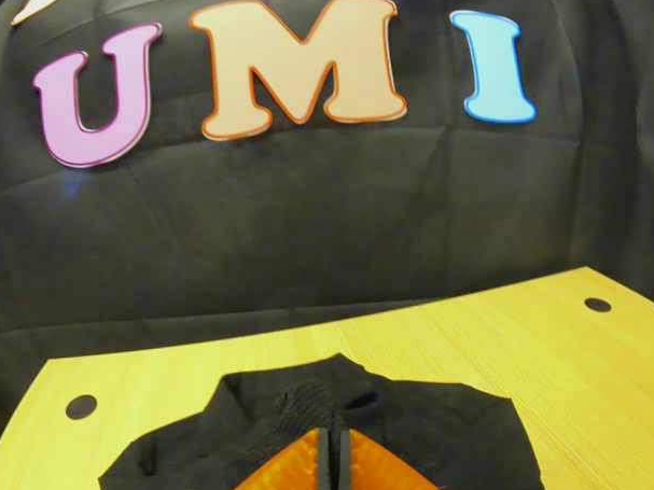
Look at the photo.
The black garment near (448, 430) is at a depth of 245 mm.
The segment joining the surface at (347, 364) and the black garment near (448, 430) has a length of 152 mm.
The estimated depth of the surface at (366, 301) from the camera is 625 mm.
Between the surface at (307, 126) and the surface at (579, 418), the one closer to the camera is the surface at (579, 418).
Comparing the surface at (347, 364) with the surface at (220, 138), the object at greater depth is the surface at (220, 138).
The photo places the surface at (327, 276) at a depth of 600 mm.
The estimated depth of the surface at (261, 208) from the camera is 553 mm.
